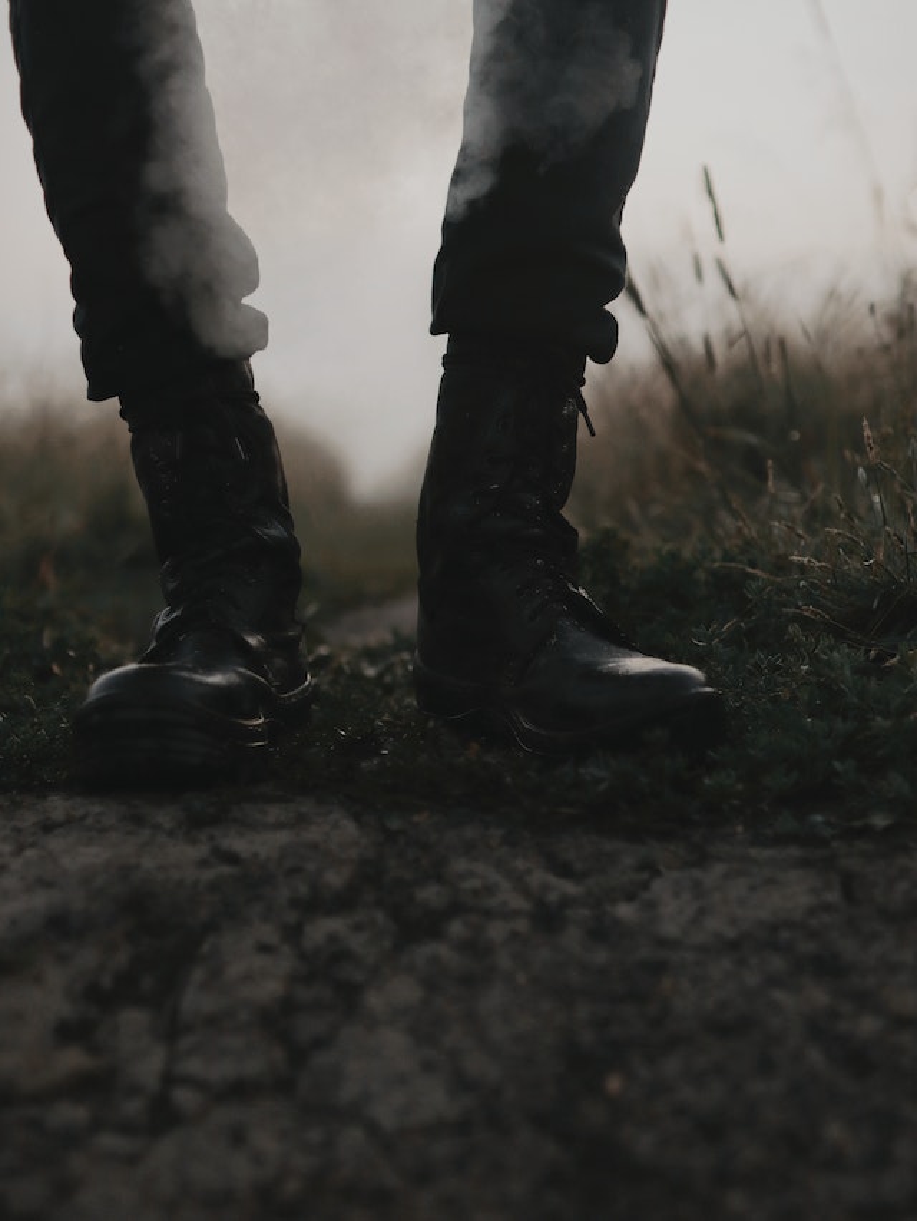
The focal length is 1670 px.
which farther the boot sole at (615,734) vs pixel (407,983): boot sole at (615,734)
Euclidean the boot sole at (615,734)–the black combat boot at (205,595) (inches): 11.7
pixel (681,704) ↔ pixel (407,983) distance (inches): 10.8
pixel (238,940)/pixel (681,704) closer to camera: pixel (238,940)
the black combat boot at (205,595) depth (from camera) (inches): 44.3
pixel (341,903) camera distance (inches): 35.7
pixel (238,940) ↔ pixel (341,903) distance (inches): 2.5
